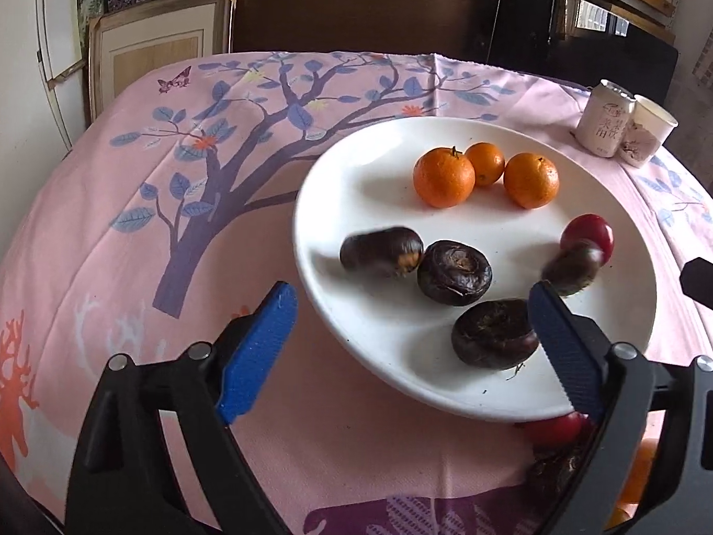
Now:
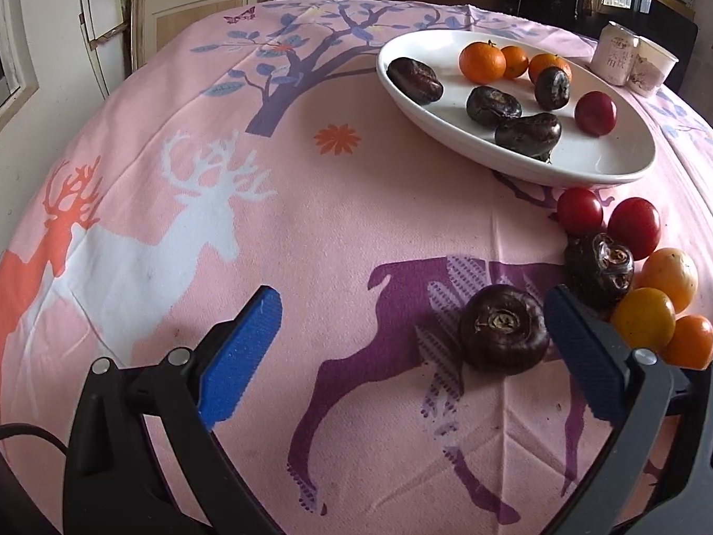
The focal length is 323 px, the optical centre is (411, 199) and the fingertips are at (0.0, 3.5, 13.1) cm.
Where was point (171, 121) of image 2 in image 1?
[81, 273]
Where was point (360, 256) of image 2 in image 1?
[291, 500]
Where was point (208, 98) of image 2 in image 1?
[117, 234]
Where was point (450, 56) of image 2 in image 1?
[402, 162]
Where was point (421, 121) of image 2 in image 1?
[346, 349]
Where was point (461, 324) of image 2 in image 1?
out of view
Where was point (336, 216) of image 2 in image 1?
[259, 453]
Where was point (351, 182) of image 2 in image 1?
[273, 413]
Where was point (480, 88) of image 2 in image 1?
[438, 245]
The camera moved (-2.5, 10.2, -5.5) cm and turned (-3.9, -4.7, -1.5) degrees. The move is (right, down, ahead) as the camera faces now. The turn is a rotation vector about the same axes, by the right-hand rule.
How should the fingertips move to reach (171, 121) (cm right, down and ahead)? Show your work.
Same point in image 1: (81, 273)
Lens distortion: too large to triangulate
Estimated depth ≈ 20.7 cm
Right of the camera ≈ -20.0 cm
Down from the camera ≈ -6.5 cm
Offset = (right, down, depth) - fingertips = (-20.0, -6.5, 20.7) - (0.0, 3.5, 13.1) = (-20.0, -10.0, 7.6) cm
Between the fingers? no
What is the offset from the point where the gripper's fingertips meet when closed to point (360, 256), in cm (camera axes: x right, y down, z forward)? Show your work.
Same point in image 1: (291, 500)
Lens distortion: too large to triangulate
Estimated depth ≈ 15.8 cm
Right of the camera = (x - centre x) * depth / focal length = (360 - 411) * 15.8 / 323 = -2.5 cm
Down from the camera = (y - centre y) * depth / focal length = (256 - 199) * 15.8 / 323 = 2.8 cm
Offset = (right, down, depth) - fingertips = (-2.5, 2.8, 15.8) - (0.0, 3.5, 13.1) = (-2.5, -0.7, 2.7) cm
Between the fingers? no
